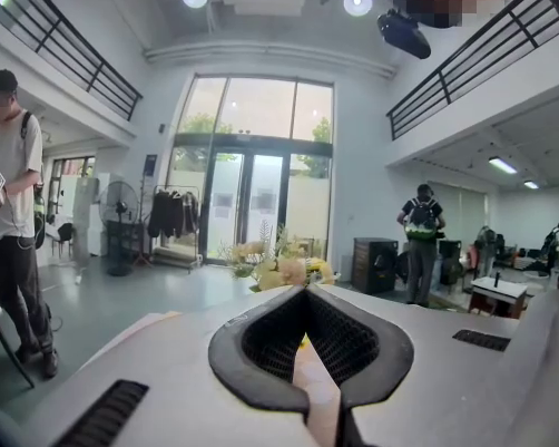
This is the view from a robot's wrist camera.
1. By what amount is pixel (300, 163) deeper than pixel (380, 242)?
around 98 centimeters
2. By what amount is pixel (283, 217) deeper than pixel (359, 243)?
around 72 centimeters
3. Give the 3D distance separating pixel (193, 127) and pixel (283, 217).
around 286 centimeters
4. How far off is pixel (291, 127) from whoever took this picture?
around 325 centimeters
5. What distance is pixel (344, 48) from the camera at?
around 243 centimeters
6. What's the z-distance of pixel (193, 127) from the camera?
around 326 centimeters
